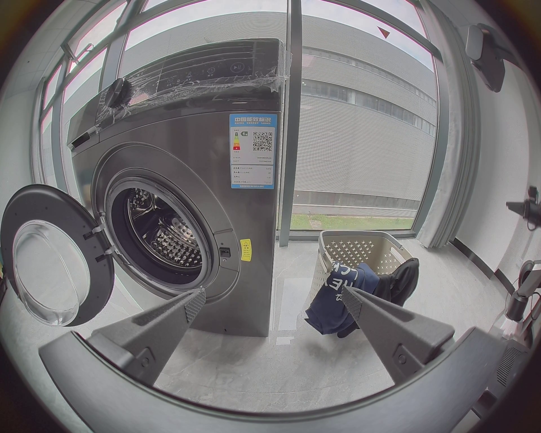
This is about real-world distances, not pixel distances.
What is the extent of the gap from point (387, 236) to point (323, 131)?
0.738 m

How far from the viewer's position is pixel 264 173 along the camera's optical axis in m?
0.217

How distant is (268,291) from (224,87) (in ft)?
1.353

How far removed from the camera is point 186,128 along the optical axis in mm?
183

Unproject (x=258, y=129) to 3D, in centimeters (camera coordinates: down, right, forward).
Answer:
(-12.3, -1.9, 18.9)

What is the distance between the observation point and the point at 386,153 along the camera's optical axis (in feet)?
2.978

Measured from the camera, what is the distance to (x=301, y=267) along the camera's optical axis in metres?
0.890

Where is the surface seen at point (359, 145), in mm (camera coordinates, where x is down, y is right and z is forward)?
(-507, 624, 889)

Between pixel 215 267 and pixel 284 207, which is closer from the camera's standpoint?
pixel 215 267

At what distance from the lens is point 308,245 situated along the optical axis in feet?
3.635

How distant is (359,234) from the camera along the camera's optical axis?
2.007 feet

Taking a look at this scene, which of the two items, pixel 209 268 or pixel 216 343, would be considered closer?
pixel 209 268

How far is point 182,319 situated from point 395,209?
163.1 centimetres

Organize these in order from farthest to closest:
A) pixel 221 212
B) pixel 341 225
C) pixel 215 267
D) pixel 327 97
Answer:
1. pixel 341 225
2. pixel 327 97
3. pixel 215 267
4. pixel 221 212

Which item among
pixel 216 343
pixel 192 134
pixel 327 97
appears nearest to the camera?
pixel 192 134

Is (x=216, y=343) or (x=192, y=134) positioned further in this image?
(x=216, y=343)

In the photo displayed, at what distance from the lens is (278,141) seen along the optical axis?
199mm

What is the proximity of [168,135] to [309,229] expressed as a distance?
1132mm

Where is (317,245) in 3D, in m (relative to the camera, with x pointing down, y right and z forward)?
(0.225, 0.354, 1.097)

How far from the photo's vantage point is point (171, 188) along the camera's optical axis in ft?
0.763

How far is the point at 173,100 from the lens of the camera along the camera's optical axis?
0.158 metres

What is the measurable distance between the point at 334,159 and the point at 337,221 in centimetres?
51.0

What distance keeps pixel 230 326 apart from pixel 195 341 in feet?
0.678
